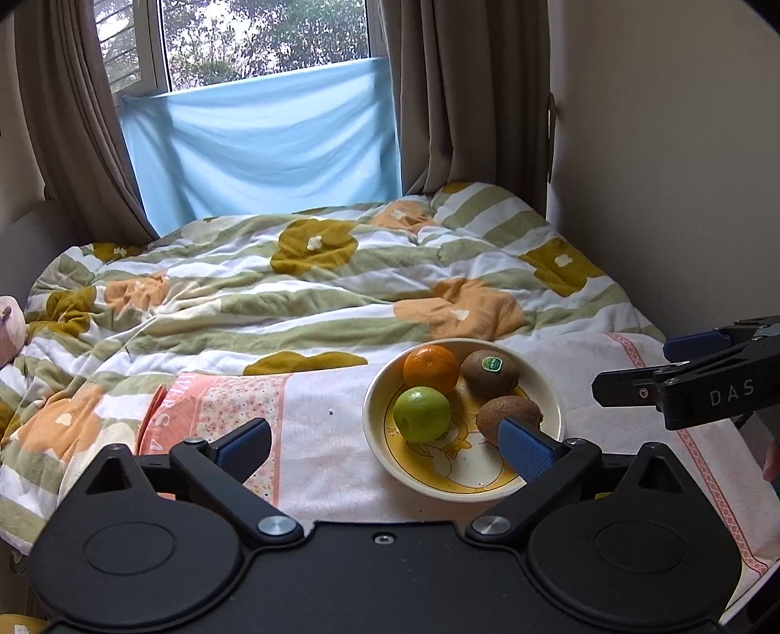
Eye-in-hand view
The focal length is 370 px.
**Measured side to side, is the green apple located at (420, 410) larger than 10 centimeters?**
no

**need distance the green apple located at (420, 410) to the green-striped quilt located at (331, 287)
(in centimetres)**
approximately 61.0 centimeters

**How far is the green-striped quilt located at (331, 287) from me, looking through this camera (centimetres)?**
approximately 88.2 centimeters

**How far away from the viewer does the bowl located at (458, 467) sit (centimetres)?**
approximately 32.4 centimeters

